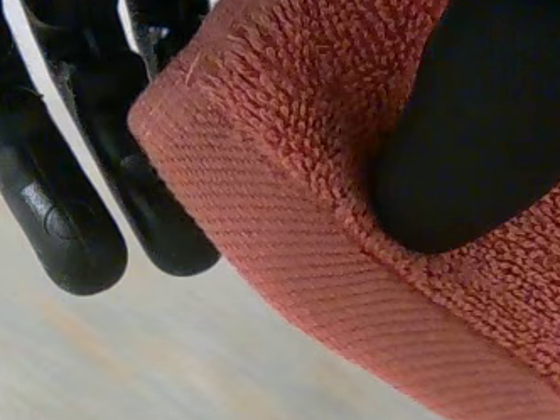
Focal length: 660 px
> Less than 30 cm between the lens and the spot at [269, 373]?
No
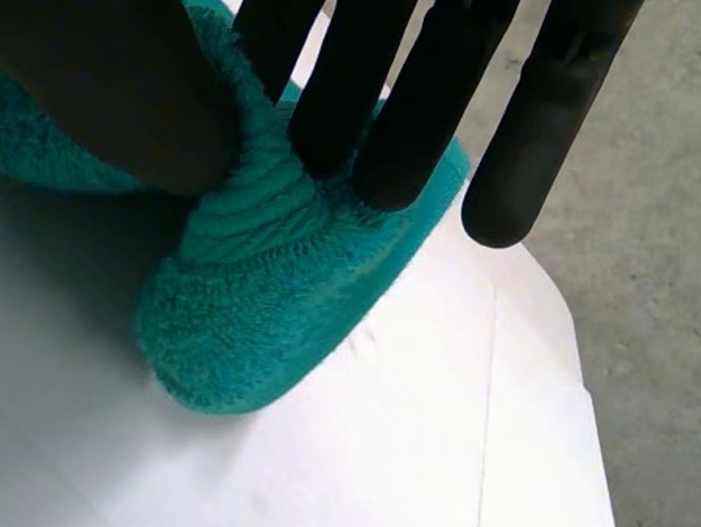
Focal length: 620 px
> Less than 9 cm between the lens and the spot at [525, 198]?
No
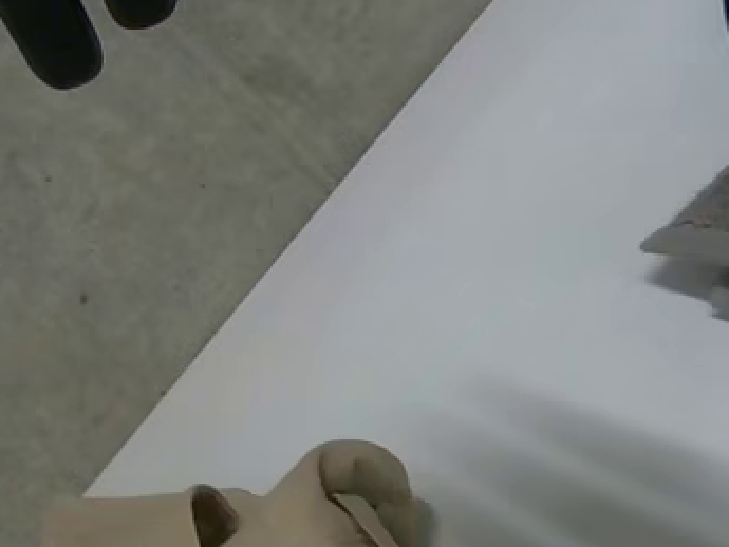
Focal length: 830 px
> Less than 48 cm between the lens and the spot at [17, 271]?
No
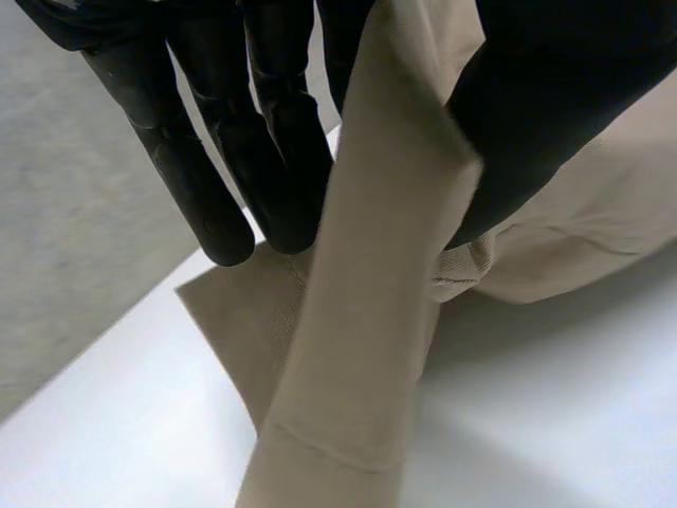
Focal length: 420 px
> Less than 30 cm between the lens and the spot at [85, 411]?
No
